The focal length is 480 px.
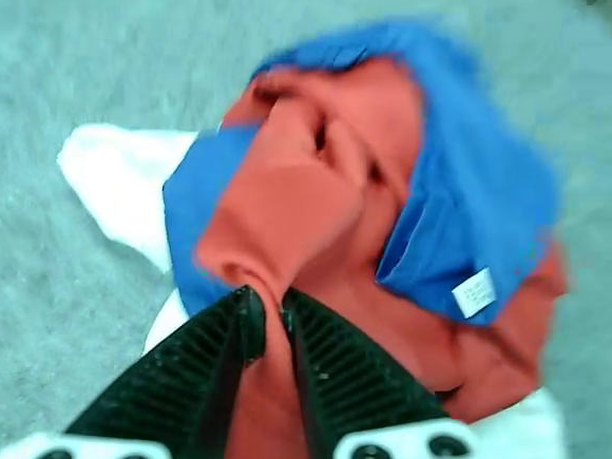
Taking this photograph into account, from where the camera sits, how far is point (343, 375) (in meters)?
0.09

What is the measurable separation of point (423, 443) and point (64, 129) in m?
0.28

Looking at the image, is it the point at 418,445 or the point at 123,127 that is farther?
the point at 123,127

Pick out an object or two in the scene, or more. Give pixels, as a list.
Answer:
- red shirt (301, 203)

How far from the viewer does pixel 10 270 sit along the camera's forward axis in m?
0.26

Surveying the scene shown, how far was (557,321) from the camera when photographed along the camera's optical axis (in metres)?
0.28

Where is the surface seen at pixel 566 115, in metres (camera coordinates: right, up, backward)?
(0.160, 0.070, -0.302)

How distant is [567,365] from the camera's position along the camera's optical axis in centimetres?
27.6

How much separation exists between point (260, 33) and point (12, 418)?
0.26 m

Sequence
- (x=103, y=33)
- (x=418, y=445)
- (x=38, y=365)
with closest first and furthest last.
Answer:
1. (x=418, y=445)
2. (x=38, y=365)
3. (x=103, y=33)

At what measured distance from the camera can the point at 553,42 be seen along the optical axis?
0.31 m

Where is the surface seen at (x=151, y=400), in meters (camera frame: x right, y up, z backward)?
(-0.028, -0.031, -0.087)

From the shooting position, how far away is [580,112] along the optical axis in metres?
0.30

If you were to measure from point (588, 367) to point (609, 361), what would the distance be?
0.01 metres

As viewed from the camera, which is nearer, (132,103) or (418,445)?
(418,445)

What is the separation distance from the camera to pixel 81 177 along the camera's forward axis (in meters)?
0.27

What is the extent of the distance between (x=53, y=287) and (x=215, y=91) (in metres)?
0.15

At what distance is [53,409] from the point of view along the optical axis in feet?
0.82
